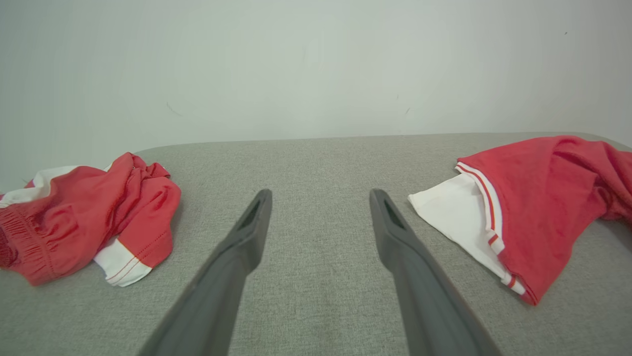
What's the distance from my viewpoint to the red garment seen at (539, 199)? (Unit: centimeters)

Roughly 22.1 centimetres.

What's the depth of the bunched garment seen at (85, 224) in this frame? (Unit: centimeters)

Roughly 22.0 centimetres.

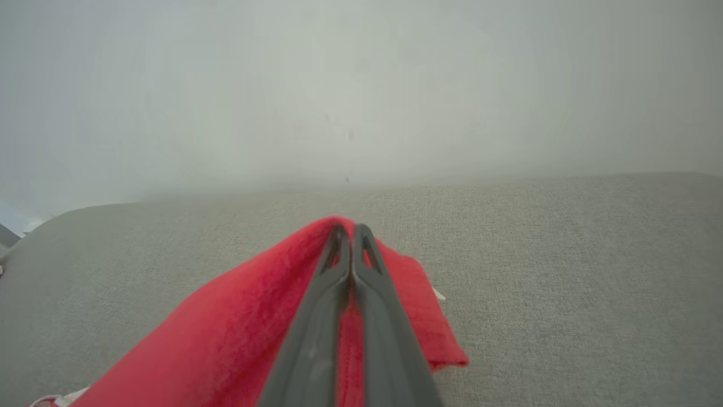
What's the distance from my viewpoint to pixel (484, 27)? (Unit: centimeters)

Roughly 31.4 centimetres.

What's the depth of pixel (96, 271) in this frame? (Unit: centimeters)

Roughly 23.1 centimetres.

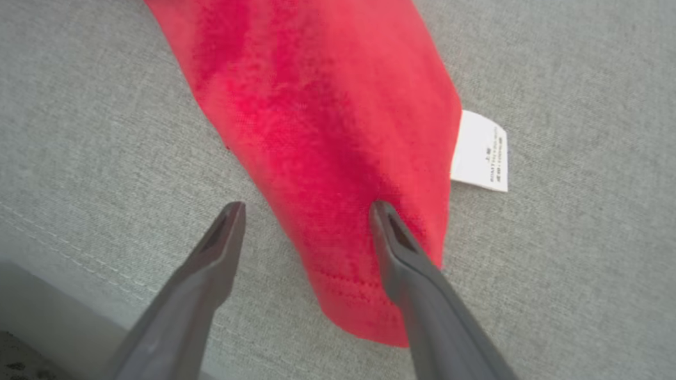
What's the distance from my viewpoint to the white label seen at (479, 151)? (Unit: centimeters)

Roughly 12.2 centimetres.

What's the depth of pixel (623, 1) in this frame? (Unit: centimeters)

Roughly 16.3 centimetres.

